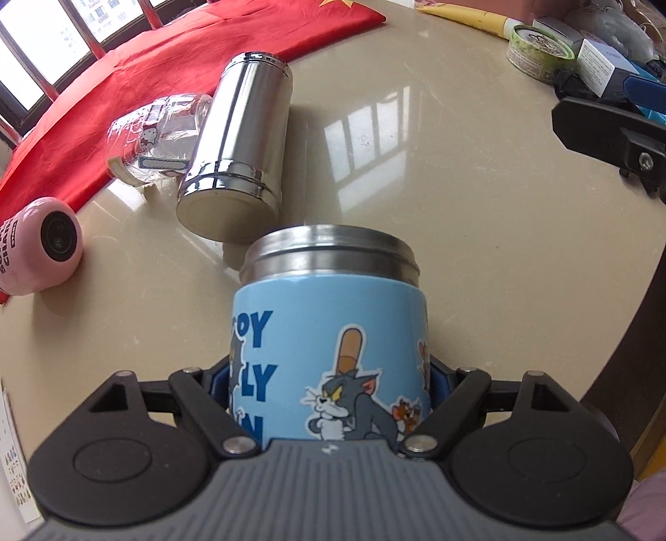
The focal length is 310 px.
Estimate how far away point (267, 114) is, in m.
0.179
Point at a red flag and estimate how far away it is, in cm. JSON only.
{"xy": [144, 59], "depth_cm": 29.1}
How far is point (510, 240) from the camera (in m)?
0.176
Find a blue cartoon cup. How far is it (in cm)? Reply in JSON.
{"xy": [329, 357], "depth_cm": 8.6}
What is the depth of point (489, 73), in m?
0.236
